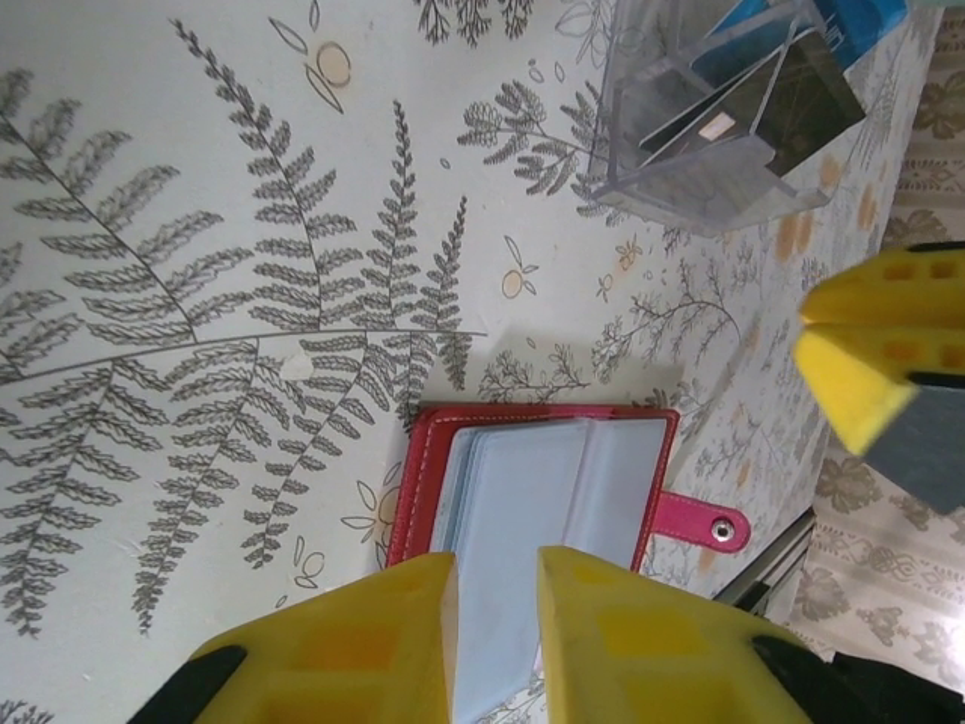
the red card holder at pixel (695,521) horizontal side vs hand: right
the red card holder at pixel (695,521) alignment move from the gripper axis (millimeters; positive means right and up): [95, -115]
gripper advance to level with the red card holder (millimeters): 146
